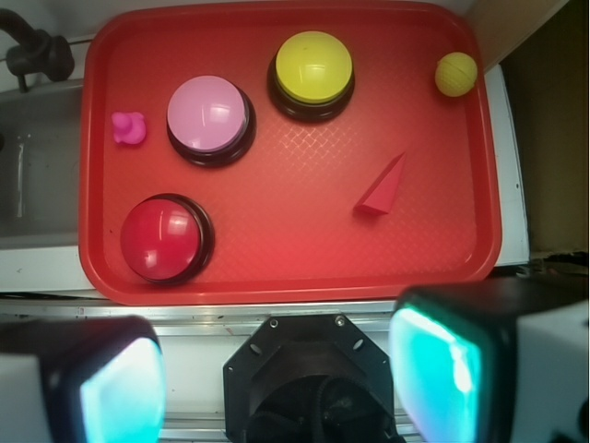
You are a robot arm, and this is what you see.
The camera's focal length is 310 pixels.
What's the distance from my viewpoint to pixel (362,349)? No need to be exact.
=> 27 cm
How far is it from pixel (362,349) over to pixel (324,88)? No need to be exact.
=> 23 cm
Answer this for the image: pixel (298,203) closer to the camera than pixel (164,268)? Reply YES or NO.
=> NO
